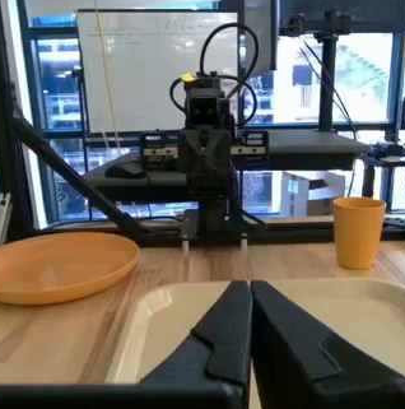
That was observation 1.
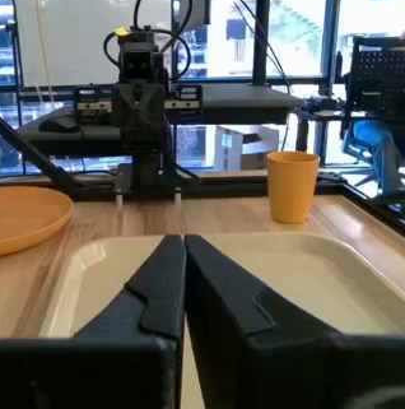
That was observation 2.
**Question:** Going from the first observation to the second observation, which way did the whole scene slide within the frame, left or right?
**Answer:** left

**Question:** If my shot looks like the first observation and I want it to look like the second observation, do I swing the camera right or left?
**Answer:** right

